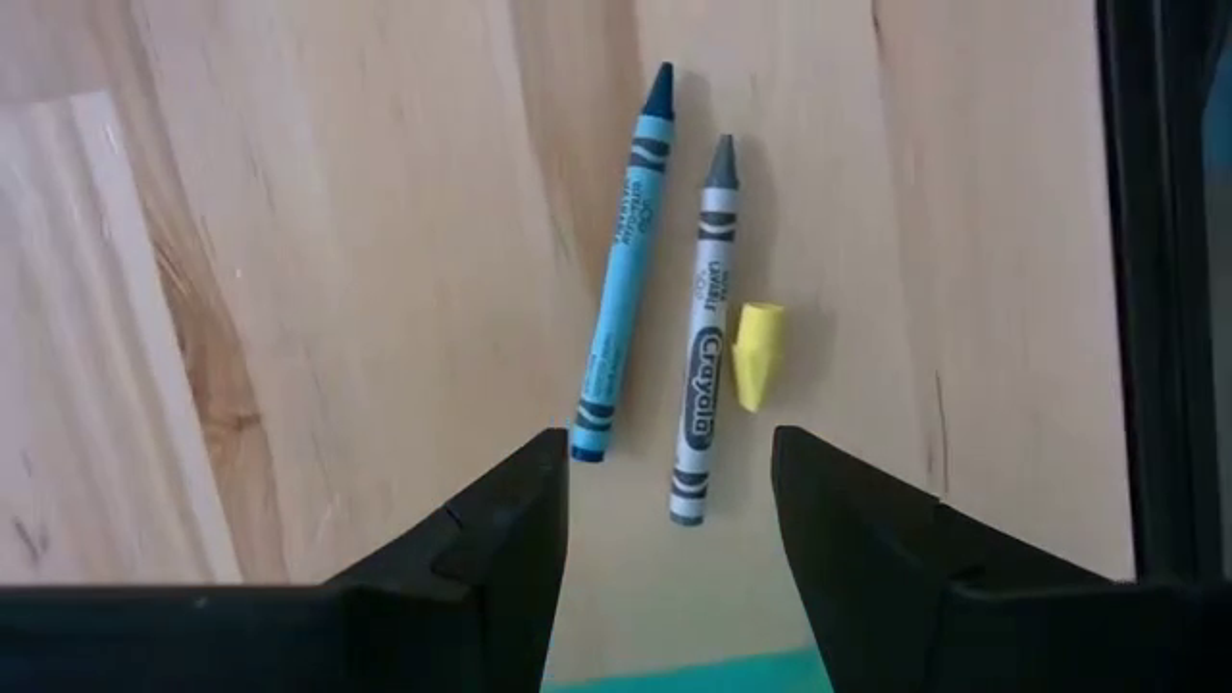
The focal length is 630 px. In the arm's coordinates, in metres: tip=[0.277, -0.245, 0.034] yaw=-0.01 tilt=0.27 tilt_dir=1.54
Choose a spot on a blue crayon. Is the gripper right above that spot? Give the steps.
Blue crayon: at (620, 270)
Going straight down, the gripper lands at: (661, 414)
Error right in the picture ≈ -0.009 m
Error up in the picture ≈ 0.035 m
Picture right, in the arm's axes = (cos(yaw), sin(yaw)) = (cos(-0.01), sin(-0.01)) = (1.000, -0.010)
Picture up, in the arm's axes = (-sin(yaw), cos(yaw)) = (0.010, 1.000)
Move = error right × picture right + error up × picture up = -0.009 × (1.000, -0.010) + 0.035 × (0.010, 1.000) = (-0.009, 0.035) m
Target = tip + move = (0.277, -0.245) + (-0.009, 0.035) = (0.268, -0.210) m
Length of the move = √((-0.009)² + 0.035²) = 0.036 m
Lined up (within 0.02 m)? 0.036 ≥ 0.02, so no
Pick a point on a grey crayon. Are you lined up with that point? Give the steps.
Grey crayon: at (703, 337)
Going straight down, the gripper lands at: (661, 414)
Error right in the picture ≈ 0.010 m
Error up in the picture ≈ 0.020 m
Picture right, in the arm's axes = (cos(yaw), sin(yaw)) = (cos(-0.01), sin(-0.01)) = (1.000, -0.010)
Picture up, in the arm's axes = (-sin(yaw), cos(yaw)) = (0.010, 1.000)
Move = error right × picture right + error up × picture up = 0.010 × (1.000, -0.010) + 0.020 × (0.010, 1.000) = (0.010, 0.020) m
Target = tip + move = (0.277, -0.245) + (0.010, 0.020) = (0.287, -0.225) m
Length of the move = √(0.010² + 0.020²) = 0.022 m
Lined up (within 0.02 m)? 0.022 ≥ 0.02, so no
